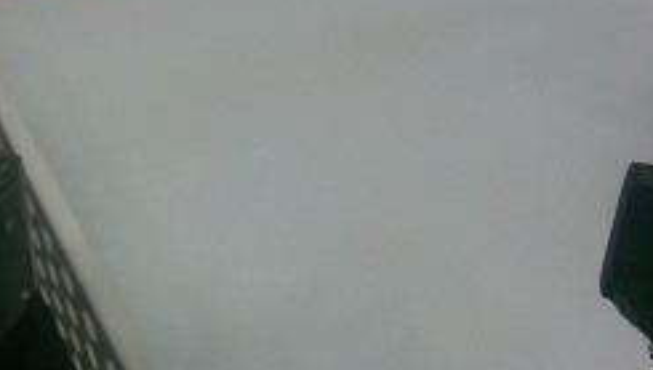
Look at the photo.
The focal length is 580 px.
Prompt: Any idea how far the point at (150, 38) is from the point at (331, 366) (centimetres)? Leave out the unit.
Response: 22.7

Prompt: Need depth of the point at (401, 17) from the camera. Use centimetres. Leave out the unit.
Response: 42.1

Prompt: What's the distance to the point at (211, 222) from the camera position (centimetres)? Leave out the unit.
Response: 26.0

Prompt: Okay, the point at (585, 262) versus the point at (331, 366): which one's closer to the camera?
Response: point at (331, 366)

